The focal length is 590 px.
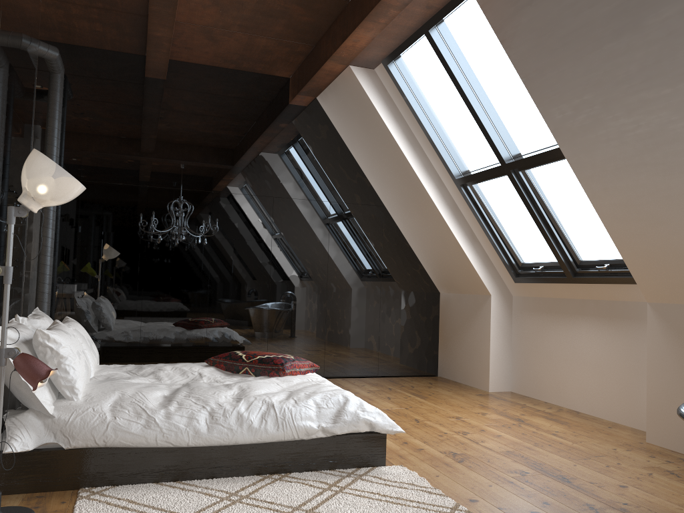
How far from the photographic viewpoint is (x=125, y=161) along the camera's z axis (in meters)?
6.06

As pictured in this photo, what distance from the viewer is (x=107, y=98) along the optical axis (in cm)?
602

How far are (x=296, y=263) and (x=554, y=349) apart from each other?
2.82m

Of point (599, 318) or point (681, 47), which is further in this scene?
point (599, 318)

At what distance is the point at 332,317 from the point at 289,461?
352 cm

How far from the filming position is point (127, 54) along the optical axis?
6102mm

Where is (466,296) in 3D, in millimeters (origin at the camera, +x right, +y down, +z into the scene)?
(1395, 453, 6633)

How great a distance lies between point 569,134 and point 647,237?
85cm

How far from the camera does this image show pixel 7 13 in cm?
385

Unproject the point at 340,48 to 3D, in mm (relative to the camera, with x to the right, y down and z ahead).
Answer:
(-9, -1776, 5056)

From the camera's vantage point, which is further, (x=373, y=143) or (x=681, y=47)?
(x=373, y=143)

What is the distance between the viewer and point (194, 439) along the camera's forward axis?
3.07 m

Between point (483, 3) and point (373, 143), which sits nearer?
point (483, 3)

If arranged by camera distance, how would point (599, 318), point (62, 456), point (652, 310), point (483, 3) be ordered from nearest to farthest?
point (62, 456) → point (483, 3) → point (652, 310) → point (599, 318)

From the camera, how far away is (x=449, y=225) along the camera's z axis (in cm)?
604

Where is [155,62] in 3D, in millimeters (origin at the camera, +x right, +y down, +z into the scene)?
(-1809, -1880, 5740)

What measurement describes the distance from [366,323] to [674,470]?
12.3 ft

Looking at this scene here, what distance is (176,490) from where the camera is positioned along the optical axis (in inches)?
114

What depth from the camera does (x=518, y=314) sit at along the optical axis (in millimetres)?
6163

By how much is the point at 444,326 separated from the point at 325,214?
195 centimetres

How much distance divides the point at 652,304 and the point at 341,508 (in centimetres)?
282

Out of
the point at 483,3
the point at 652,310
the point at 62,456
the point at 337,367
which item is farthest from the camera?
the point at 337,367

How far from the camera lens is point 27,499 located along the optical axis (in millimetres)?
2754
